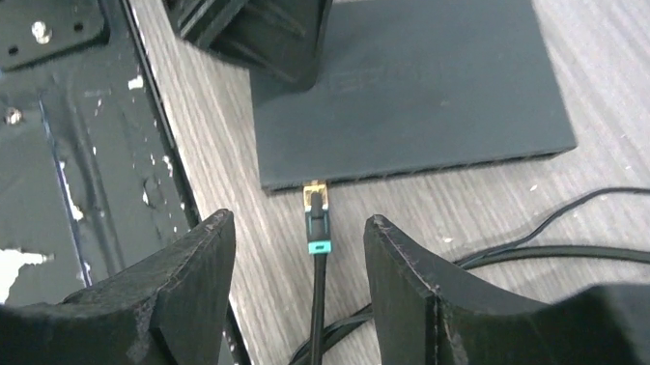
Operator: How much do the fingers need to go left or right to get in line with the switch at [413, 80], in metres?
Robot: To be in line with the switch at [413, 80], the fingertips should slide 0.058 metres right.
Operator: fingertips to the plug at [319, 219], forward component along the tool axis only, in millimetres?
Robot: The approach-axis offset between the TCP and the plug at [319, 219] is 33 millimetres.
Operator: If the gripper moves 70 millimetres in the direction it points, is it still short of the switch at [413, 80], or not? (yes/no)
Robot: Yes
